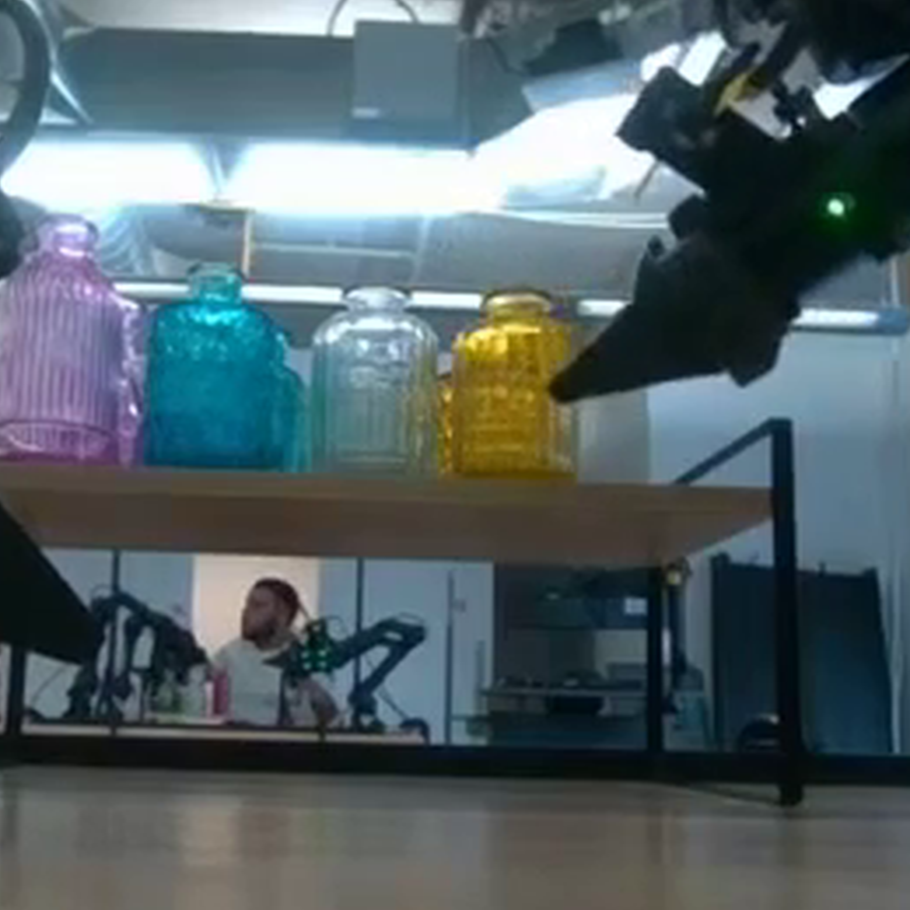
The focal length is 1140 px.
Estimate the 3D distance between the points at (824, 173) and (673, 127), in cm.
6.1
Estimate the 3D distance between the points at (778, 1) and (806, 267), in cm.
10.8
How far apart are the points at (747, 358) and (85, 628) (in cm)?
25.3
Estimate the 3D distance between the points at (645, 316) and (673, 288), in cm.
8.1
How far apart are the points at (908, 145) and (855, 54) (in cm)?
5.1
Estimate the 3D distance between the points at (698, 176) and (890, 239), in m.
0.076
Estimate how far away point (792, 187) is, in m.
0.441
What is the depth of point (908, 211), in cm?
43.4
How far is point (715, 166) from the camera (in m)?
0.444
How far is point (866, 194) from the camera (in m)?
0.430
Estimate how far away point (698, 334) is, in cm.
40.6
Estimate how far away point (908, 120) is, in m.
0.419
